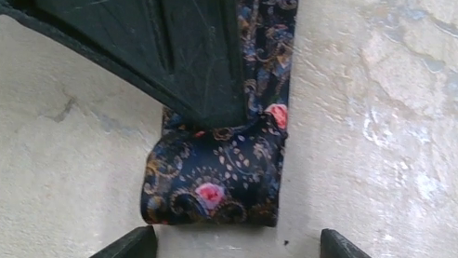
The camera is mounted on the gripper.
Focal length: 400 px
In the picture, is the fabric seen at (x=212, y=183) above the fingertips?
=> yes
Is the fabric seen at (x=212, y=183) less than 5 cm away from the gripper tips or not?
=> yes
